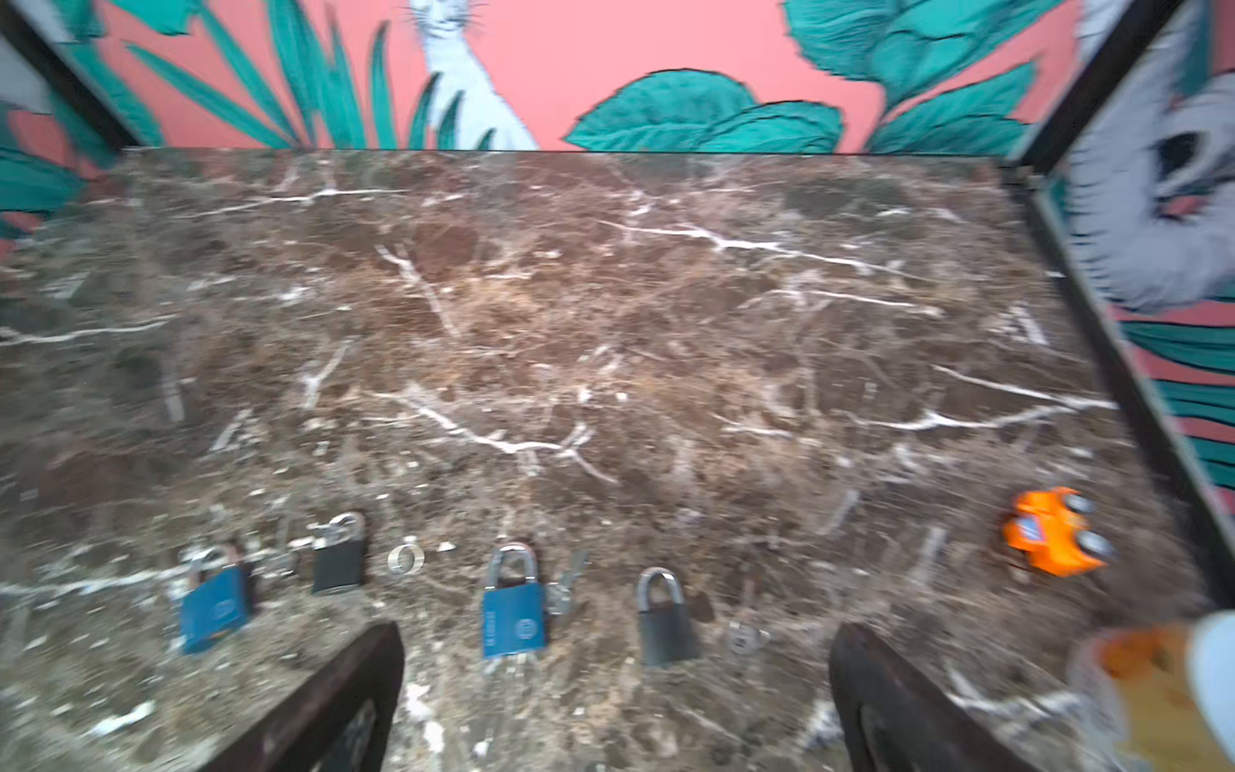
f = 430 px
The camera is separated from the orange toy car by 254 millimeters.
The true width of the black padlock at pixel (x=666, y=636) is 29 millimeters.
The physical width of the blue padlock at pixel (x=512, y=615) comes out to 37 millimeters.
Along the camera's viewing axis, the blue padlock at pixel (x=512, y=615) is 260 millimeters out.
